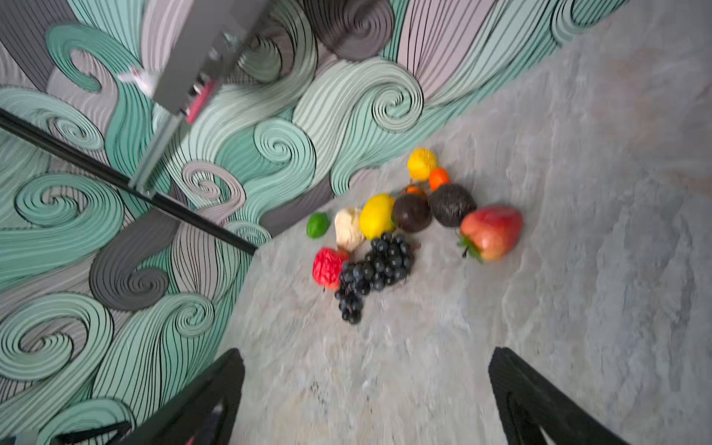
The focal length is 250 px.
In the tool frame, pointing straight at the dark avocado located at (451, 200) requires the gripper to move down.
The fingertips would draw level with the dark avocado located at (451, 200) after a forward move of 25.2 centimeters.
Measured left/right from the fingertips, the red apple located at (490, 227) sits 14.2 centimeters right.
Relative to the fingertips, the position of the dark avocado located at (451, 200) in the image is higher.
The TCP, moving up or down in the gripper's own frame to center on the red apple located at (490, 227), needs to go 4.5 centimeters down.
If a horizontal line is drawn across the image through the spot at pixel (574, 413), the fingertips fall above it.
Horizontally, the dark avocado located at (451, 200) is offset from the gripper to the right.
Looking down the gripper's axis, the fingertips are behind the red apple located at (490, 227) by 18.7 centimeters.
